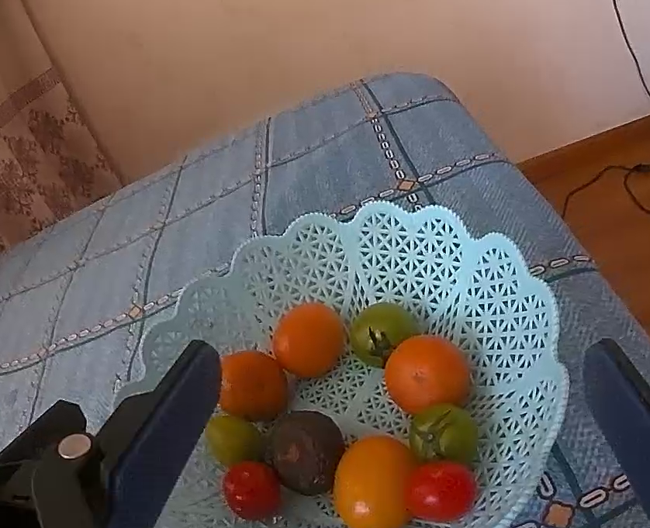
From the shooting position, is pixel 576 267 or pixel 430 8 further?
pixel 430 8

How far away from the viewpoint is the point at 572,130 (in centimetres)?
126.7

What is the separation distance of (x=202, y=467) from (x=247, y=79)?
1.086 m

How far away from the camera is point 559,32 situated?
3.515 ft

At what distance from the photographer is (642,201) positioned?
111.6 centimetres

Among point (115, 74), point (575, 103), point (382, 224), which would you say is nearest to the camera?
point (382, 224)

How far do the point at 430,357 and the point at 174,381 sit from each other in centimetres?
12.7

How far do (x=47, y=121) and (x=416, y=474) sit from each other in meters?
1.281

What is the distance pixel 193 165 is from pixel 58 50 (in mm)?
849

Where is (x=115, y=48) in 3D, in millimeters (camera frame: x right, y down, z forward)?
(-561, -530, 1056)

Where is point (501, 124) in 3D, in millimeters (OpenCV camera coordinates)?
(497, -395, 1248)

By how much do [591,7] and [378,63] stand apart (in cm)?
63.0

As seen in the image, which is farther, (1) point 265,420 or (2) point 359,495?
(1) point 265,420

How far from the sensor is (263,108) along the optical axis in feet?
3.913

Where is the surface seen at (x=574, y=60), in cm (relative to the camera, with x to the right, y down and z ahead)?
(69.3, -57.1, 112.1)

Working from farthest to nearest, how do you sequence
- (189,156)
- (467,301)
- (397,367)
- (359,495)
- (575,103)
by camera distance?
(575,103) → (189,156) → (467,301) → (397,367) → (359,495)

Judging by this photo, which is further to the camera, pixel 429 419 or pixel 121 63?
pixel 121 63

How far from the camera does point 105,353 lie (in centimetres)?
36.5

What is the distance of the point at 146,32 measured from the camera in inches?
41.00

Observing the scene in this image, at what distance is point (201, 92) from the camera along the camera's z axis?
3.786 ft

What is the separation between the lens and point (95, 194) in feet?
4.037

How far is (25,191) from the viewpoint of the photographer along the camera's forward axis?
855 mm

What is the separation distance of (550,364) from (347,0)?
1.092 metres
